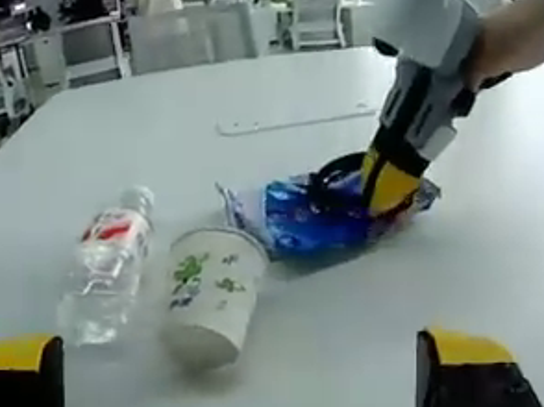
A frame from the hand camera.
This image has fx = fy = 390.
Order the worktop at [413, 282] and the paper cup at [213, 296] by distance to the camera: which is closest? The paper cup.
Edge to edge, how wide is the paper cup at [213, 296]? 57 mm.
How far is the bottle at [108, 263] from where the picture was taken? 279 mm.
